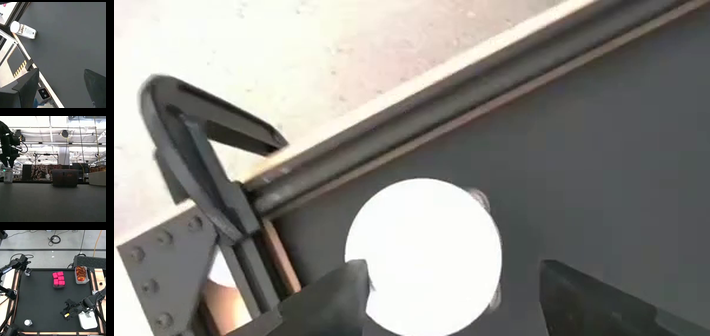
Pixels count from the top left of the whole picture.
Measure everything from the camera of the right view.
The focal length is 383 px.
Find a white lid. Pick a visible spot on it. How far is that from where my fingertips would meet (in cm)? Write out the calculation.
Where the fingertips would meet: at (452, 283), depth ≈ 11.0 cm
White lid: at (424, 256), depth ≈ 10.8 cm
Ahead = object depth − fingertip depth = 10.8 − 11.0 = -0.2 cm
Right of the fingertips ≈ -0.8 cm
Down from the fingertips ≈ -0.8 cm
Total distance = √(ahead² + right² + down²) = √((-0.2)² + (-0.8)² + (-0.8)²) = 1.1 cm
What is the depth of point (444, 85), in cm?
19.0
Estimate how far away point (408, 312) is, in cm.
10.9
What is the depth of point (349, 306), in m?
0.087
